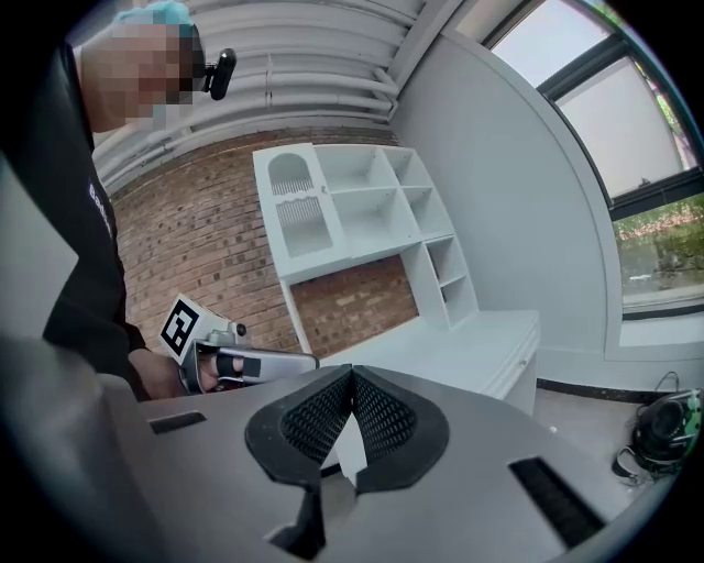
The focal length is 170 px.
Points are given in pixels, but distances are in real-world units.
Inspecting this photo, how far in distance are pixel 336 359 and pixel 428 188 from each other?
3.643 feet

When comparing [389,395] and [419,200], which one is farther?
[419,200]

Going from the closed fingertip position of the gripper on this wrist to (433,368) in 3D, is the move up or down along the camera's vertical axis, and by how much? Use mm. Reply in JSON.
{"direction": "down", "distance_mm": 280}

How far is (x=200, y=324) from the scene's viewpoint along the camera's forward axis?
13.8 centimetres

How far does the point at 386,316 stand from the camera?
1015mm

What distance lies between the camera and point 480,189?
0.874 metres

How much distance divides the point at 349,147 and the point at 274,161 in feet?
1.362

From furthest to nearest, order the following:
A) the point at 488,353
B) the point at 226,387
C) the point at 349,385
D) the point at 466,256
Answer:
the point at 466,256, the point at 488,353, the point at 226,387, the point at 349,385

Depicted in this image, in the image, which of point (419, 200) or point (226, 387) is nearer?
point (226, 387)

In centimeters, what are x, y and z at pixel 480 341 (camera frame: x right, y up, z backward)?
(53.6, -25.9, -58.8)

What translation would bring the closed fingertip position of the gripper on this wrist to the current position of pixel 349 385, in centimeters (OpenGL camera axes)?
(0.4, -1.8, 0.5)

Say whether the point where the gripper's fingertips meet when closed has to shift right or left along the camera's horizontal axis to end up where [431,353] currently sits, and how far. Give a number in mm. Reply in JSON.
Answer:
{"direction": "right", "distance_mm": 345}

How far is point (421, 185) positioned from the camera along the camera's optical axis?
3.136 ft

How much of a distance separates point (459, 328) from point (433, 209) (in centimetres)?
71.8

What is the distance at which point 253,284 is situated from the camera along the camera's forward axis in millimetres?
800

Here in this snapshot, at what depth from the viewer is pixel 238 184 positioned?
843 millimetres

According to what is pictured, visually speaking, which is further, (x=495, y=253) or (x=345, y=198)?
(x=495, y=253)

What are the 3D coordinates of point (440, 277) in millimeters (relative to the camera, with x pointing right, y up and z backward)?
(584, 21, -1056)

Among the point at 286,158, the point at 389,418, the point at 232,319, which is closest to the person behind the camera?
the point at 389,418

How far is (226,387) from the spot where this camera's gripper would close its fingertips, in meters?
0.152

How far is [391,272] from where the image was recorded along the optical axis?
1070 millimetres

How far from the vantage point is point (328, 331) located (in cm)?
89.7

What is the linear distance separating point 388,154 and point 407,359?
1.159 m

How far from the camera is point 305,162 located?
0.659m

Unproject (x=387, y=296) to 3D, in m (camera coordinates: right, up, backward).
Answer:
(0.212, -0.099, -1.037)

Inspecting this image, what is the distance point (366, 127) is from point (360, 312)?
166.9 cm

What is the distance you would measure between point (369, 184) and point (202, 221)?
3.478 feet
